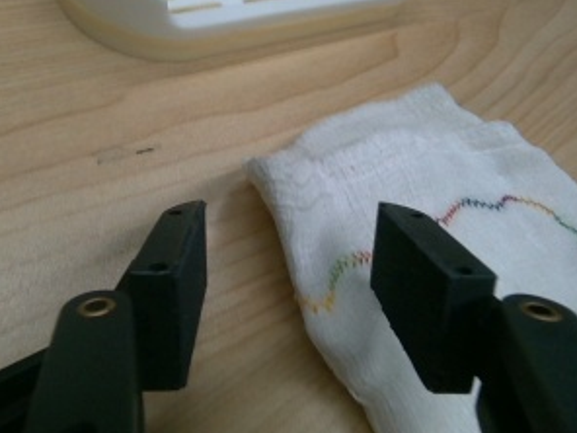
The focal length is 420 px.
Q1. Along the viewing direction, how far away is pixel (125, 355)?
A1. 6.0cm

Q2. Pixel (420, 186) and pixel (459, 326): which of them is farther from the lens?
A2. pixel (420, 186)

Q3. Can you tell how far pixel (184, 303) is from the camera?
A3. 8.2cm

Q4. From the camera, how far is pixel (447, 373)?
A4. 7.8cm

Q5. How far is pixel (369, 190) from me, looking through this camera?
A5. 14.5cm

